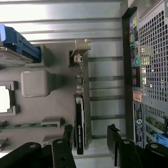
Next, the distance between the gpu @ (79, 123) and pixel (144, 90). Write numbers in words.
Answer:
one hundred fifteen millimetres
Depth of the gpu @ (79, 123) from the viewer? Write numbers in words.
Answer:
two hundred twenty-eight millimetres
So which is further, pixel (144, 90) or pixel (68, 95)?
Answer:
pixel (68, 95)
